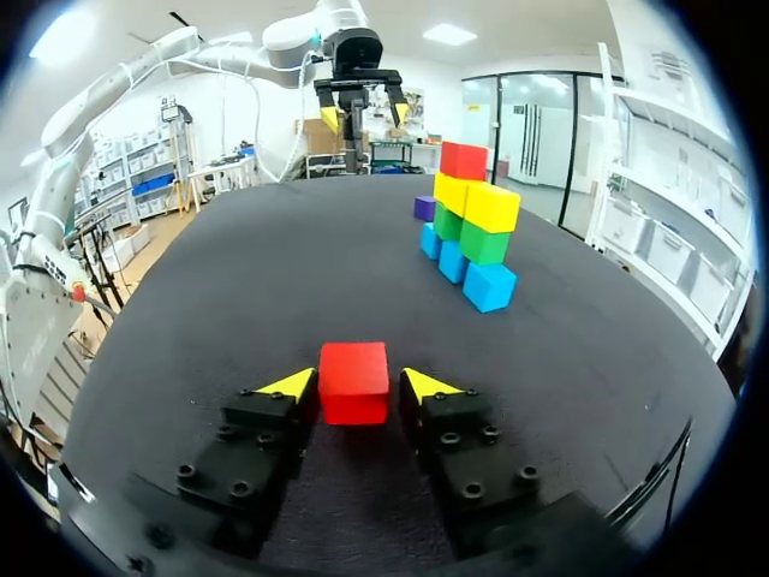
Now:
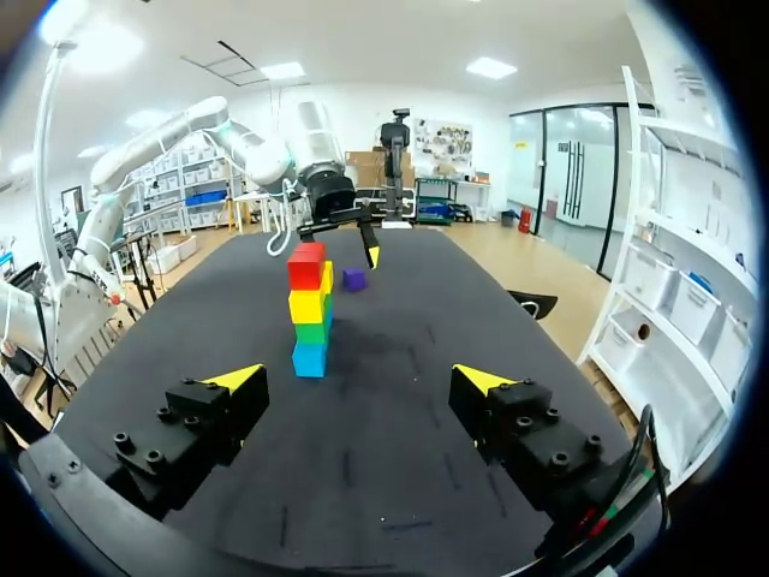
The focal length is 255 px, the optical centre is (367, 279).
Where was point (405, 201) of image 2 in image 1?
[363, 164]
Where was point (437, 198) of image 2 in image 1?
[391, 161]
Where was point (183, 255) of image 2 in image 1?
[136, 247]
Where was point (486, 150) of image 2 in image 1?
[438, 114]
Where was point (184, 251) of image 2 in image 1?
[137, 243]
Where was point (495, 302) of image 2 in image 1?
[553, 231]
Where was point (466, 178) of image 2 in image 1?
[419, 140]
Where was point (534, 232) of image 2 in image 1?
hidden
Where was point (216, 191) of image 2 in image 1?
[163, 176]
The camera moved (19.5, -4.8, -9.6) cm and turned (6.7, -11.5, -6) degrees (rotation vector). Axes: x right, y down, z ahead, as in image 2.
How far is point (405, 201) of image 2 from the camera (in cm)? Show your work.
Match in image 1: (363, 164)
Lens distortion: too large to triangulate
Depth by eye ≈ 384.0 cm
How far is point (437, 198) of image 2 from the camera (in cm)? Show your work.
Match in image 1: (391, 161)
Lens distortion: too large to triangulate
Depth by eye ≈ 416.6 cm
